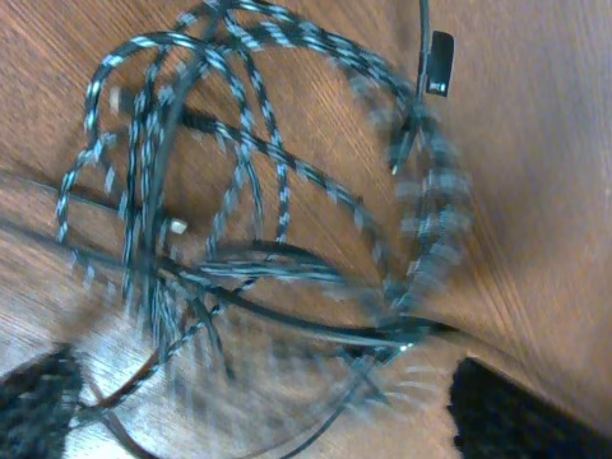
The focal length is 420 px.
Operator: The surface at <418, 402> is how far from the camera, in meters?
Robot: It's about 0.363 m away.
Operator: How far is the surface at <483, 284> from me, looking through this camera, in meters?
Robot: It's roughly 0.359 m from the lens.
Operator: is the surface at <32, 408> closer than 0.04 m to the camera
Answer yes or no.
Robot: no
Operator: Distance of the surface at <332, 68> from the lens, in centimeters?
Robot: About 21.8 cm.
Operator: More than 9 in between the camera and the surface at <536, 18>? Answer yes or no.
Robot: yes
